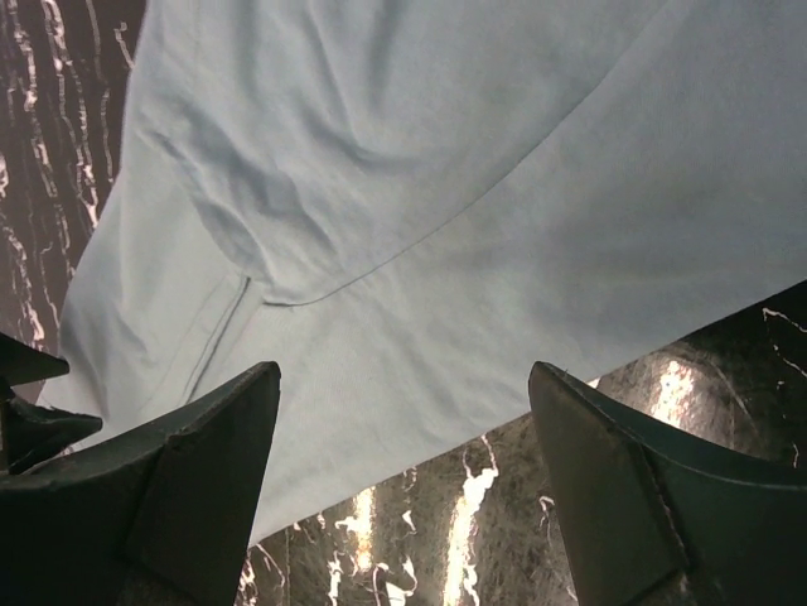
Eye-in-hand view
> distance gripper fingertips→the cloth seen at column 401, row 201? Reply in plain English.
The distance separating the cloth from the fingertips is 0.082m.
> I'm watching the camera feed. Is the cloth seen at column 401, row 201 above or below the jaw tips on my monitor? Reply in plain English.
In the image, the cloth seen at column 401, row 201 is above the jaw tips.
